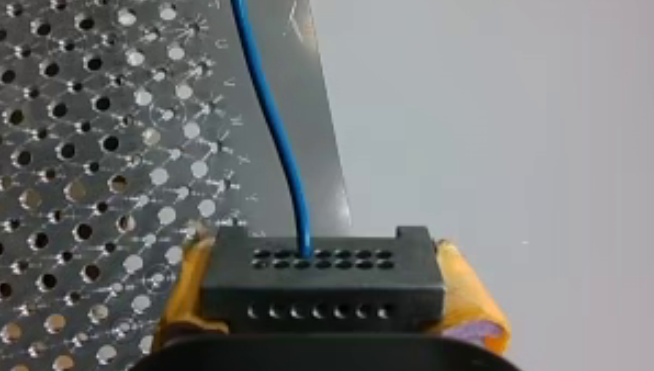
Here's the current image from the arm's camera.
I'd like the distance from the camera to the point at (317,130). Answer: Around 13.5 inches.
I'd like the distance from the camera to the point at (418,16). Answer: Around 14.5 inches.
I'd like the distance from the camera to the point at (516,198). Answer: Around 15.1 inches.
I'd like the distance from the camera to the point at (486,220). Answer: Around 14.9 inches.
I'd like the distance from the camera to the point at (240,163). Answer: Around 13.1 inches.
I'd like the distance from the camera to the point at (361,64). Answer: Around 14.2 inches.
